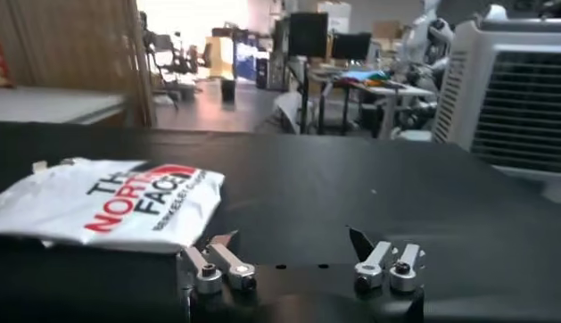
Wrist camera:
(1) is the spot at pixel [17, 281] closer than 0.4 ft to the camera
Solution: No
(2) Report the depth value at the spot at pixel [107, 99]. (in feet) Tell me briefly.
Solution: I'd estimate 3.9 ft.
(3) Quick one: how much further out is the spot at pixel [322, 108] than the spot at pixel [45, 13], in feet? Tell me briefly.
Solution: About 3.4 ft.
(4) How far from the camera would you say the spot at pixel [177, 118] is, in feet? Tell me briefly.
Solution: About 13.4 ft from the camera.
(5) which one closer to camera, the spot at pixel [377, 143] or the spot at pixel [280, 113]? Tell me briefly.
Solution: It looks like the spot at pixel [377, 143] is nearer.
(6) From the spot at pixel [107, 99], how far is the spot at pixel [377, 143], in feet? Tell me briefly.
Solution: About 3.5 ft apart.
